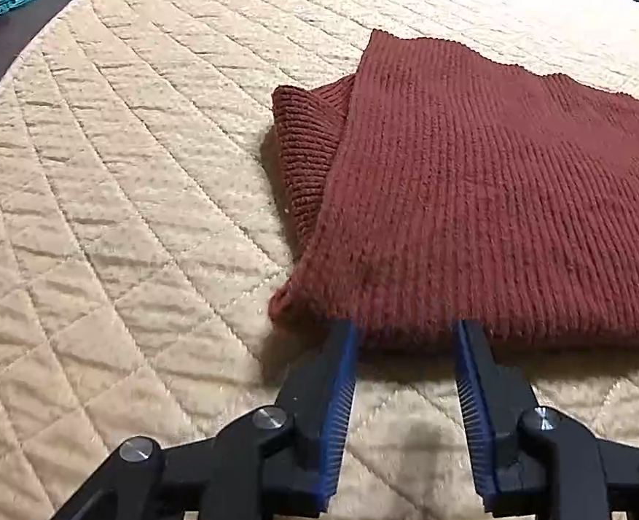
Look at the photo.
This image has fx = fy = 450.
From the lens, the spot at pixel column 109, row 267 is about 0.163 m away.
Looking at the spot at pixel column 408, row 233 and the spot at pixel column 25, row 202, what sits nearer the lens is the spot at pixel column 408, row 233.
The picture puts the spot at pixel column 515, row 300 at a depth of 0.141 m.
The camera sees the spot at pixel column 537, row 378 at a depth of 0.141 m.
